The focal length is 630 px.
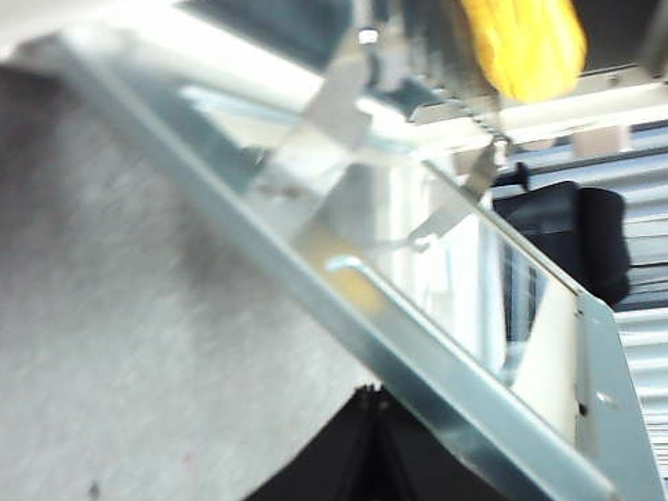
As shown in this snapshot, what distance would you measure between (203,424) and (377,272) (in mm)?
128

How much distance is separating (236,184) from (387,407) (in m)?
0.051

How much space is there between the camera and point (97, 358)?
0.190 m

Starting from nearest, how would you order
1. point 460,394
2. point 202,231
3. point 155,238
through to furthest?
point 460,394
point 155,238
point 202,231

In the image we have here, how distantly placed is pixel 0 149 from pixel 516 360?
15.4 centimetres

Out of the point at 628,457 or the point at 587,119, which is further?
the point at 587,119

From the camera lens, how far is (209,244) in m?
0.250

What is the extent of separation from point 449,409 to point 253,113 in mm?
113

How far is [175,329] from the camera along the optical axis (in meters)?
0.225

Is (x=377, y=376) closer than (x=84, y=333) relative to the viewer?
Yes

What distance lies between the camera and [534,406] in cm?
15.9

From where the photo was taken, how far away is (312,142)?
14.9cm

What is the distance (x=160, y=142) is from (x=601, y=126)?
1.040ft

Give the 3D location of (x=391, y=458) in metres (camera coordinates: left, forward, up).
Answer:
(-0.009, 0.097, -0.033)

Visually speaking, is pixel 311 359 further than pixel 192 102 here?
Yes

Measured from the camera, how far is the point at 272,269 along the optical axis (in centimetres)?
11.5

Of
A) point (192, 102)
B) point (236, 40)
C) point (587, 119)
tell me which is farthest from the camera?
point (587, 119)

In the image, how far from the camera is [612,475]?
0.428ft

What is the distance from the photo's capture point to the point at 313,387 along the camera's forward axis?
12.44 inches

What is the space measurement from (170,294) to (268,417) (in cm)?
8.0

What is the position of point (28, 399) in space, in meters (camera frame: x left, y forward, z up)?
(0.079, 0.167, -0.039)

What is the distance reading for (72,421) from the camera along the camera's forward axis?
0.178m

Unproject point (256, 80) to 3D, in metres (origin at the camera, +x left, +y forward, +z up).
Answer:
(0.023, 0.194, 0.051)
